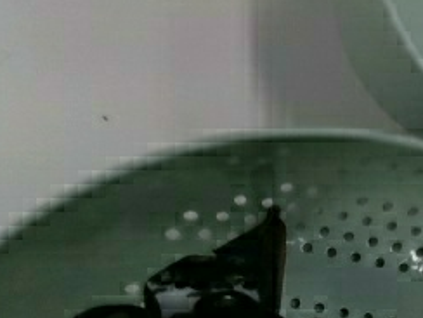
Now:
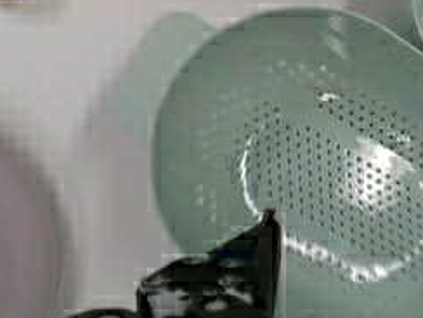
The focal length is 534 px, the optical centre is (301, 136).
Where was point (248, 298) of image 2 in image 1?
on the gripper
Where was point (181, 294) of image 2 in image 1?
on the gripper
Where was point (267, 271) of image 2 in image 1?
on the gripper
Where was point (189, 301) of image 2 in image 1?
on the gripper
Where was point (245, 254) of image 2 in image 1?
on the gripper
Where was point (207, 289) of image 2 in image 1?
on the gripper
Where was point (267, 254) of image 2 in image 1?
on the gripper
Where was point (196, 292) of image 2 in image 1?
on the gripper
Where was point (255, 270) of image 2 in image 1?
on the gripper
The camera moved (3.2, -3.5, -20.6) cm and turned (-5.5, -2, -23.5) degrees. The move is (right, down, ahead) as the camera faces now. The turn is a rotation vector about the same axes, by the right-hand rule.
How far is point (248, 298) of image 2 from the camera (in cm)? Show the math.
In image 1: it moves with the camera, so can't triangulate
Depth by eye ~ 10.9 cm
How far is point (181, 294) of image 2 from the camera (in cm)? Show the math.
In image 1: it moves with the camera, so can't triangulate
Depth by eye ~ 10.8 cm
